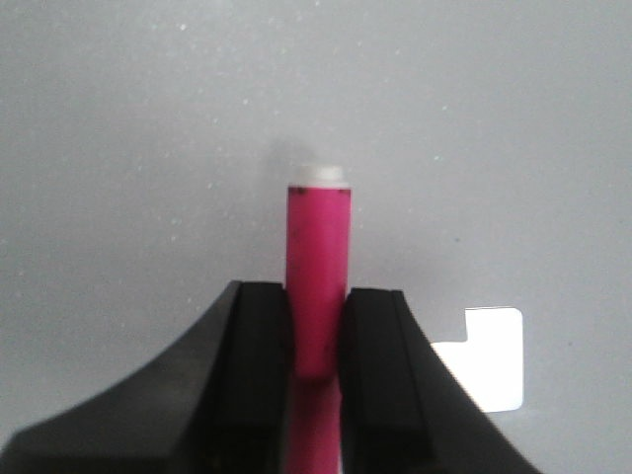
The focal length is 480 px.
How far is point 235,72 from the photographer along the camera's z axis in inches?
5.80

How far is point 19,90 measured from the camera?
0.143 m

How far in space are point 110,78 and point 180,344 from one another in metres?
0.094

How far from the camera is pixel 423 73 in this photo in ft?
0.494

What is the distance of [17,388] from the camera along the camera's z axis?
148 millimetres

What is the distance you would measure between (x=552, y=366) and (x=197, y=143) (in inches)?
5.25

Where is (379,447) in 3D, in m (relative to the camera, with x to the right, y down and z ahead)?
(0.009, 0.034, 0.072)

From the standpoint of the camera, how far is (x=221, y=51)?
14.7cm

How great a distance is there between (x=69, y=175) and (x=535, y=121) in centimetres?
14.4

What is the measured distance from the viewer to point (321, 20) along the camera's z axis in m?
0.148

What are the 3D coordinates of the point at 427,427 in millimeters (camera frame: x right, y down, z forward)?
(16, 31, 72)

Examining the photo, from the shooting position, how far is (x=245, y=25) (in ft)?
0.482

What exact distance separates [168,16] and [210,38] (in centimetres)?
1.4

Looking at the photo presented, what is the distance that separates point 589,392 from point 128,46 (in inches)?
7.14

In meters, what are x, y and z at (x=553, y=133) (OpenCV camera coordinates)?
(0.075, -0.026, 0.154)

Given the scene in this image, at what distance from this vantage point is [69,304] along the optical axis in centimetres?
14.8

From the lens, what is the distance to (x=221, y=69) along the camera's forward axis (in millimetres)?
147

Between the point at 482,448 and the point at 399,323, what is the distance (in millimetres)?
34
